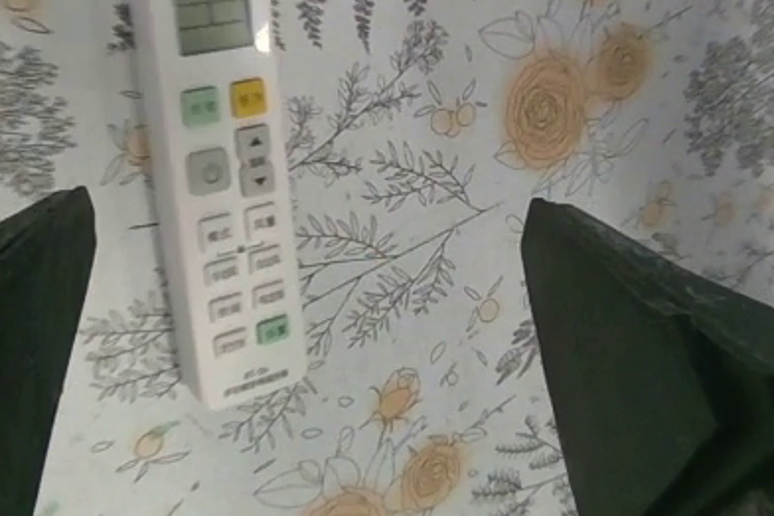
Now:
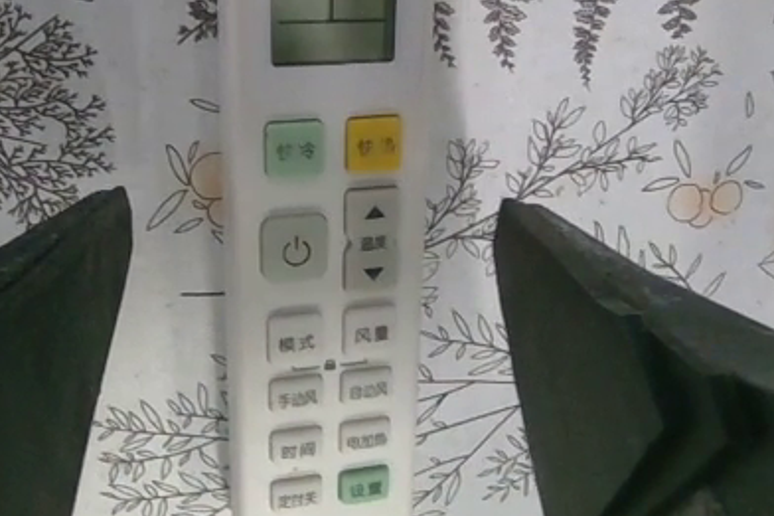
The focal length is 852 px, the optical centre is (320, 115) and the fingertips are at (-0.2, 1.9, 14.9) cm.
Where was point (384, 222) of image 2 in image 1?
[262, 147]
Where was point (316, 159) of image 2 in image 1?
[215, 111]
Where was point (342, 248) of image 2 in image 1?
[238, 168]
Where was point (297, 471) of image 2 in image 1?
[229, 326]
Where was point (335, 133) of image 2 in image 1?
[224, 94]
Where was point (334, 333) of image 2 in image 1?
[241, 226]
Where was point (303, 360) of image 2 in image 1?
[224, 247]
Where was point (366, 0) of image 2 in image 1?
[231, 10]
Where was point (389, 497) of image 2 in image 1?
[291, 336]
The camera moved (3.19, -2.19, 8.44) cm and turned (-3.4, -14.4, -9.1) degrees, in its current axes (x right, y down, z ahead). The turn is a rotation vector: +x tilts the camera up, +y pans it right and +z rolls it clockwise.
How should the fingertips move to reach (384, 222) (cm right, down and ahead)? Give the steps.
Match in image 1: (262, 147)
Lens distortion: small
Corrected for the turn = (262, 147) rotated by (3.4, 14.4, 9.1) degrees = (477, 104)
Disparity in y = 104 - 222 = -118 px
Pixels from centre = 104 - 115 = -11 px
Depth = (focal length × move down - pixels from centre × move ahead) / disparity = (852 × (-2.19) - (-11) × 8.44) / (-118) = (-1865.88 - (-92.84)) / (-118) = -1773.04 / (-118) = 15.0 cm
Right of the camera = (x - centre x) × depth / focal length = (384 - 320) × 15.0 / 852 = 1.1 cm
Down from the camera = (y - centre y) × depth / focal length = (222 - 115) × 15.0 / 852 = 1.9 cm
From the fingertips = (right, down, depth) - fingertips = (1.1, 1.9, 15.0) - (-0.2, 1.9, 14.9) = (1.3, 0.0, 0.1) cm
Between the fingers? yes
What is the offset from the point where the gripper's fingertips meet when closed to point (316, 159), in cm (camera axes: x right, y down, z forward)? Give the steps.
Match in image 1: (215, 111)
Lens distortion: small
Corrected for the turn = (215, 111) rotated by (3.4, 14.4, 9.1) degrees = (435, 61)
Disparity in x = 435 - 316 = 119 px
Pixels from centre = 435 - 320 = 115 px
Depth = (focal length × move right - pixels from centre × move ahead) / disparity = (852 × 3.19 - 115 × 8.44) / 119 = (2717.88 - 970.6) / 119 = 1747.28 / 119 = 14.7 cm
Right of the camera = (x - centre x) × depth / focal length = (316 - 320) × 14.7 / 852 = -0.1 cm
Down from the camera = (y - centre y) × depth / focal length = (159 - 115) × 14.7 / 852 = 0.8 cm
From the fingertips = (right, down, depth) - fingertips = (-0.1, 0.8, 14.7) - (-0.2, 1.9, 14.9) = (0.1, -1.1, -0.2) cm
Between the fingers? maybe
